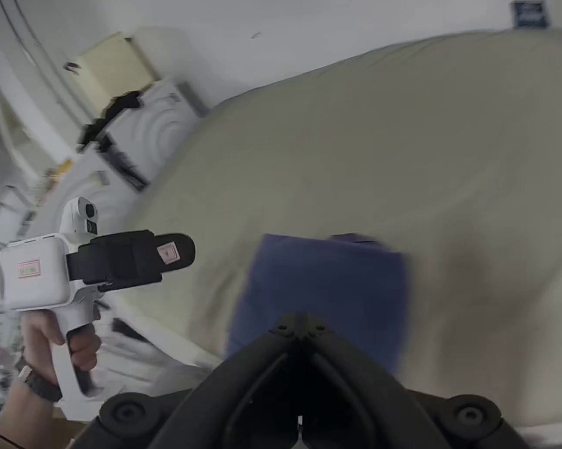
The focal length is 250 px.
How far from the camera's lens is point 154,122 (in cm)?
118.1

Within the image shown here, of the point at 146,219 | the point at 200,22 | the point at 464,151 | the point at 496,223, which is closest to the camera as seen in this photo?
the point at 496,223

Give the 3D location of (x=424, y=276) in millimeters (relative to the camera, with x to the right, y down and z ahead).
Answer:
(157, 60, 239)

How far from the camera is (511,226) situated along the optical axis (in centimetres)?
20.5

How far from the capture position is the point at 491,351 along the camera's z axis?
0.155 meters

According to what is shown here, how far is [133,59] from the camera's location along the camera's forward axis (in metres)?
1.187

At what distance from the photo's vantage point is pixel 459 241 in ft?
0.775

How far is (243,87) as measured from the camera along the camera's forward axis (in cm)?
128.8

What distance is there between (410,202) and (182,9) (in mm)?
1502

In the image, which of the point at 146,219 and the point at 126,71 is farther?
the point at 126,71

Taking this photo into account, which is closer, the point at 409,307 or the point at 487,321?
the point at 487,321

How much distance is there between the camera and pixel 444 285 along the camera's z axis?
0.220 meters

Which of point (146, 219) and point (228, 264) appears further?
point (146, 219)

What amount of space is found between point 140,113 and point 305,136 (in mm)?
1055

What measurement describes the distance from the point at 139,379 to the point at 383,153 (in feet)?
3.415

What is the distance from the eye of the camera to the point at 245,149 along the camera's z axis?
686 mm

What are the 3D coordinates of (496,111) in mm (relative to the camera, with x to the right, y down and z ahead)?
(389, -199, 300)

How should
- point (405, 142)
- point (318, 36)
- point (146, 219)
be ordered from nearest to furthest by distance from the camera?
point (405, 142)
point (146, 219)
point (318, 36)

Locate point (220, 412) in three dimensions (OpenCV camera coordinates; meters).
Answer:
(-0.016, 0.046, 0.049)

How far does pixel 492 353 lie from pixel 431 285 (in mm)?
101

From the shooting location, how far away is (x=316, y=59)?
3.268ft

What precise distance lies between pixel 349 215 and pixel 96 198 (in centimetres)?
113.5

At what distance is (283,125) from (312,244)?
0.472 meters
